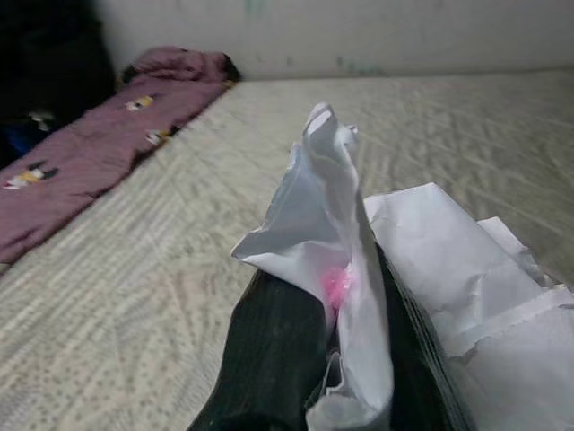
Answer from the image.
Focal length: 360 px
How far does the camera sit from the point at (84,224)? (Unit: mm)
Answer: It's roughly 735 mm from the lens.
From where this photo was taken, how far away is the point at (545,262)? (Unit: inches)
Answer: That's 20.0 in.
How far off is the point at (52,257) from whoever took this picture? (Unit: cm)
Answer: It's roughly 66.4 cm from the lens.
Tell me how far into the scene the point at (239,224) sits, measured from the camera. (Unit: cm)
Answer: I'd say 66.2 cm.
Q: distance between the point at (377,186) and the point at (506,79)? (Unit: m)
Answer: Best guess: 0.632 m.
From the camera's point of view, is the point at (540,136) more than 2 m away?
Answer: No
